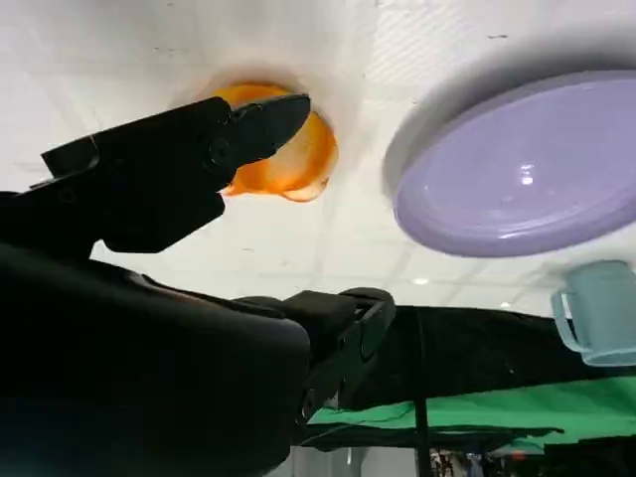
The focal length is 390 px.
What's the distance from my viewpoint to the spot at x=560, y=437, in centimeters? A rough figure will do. 111 cm
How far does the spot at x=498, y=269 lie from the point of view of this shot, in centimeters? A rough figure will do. 44 cm
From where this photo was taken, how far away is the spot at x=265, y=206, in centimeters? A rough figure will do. 33 cm
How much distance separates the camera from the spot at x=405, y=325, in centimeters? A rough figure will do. 86 cm
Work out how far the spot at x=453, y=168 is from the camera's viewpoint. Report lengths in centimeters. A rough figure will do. 28 cm
